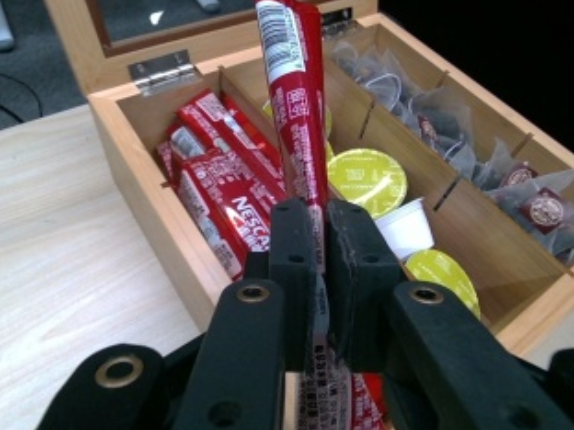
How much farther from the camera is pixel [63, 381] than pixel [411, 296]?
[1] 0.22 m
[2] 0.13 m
2

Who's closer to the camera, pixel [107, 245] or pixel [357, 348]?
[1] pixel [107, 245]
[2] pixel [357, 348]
2

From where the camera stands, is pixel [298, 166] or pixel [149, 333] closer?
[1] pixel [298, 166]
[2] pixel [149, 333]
1

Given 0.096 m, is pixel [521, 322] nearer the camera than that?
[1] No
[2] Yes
1

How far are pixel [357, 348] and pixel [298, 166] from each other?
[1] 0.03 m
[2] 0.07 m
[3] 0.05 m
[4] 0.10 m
3

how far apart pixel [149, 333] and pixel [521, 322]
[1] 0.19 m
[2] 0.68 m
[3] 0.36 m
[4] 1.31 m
1

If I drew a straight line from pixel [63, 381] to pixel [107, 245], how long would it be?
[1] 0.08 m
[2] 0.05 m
1

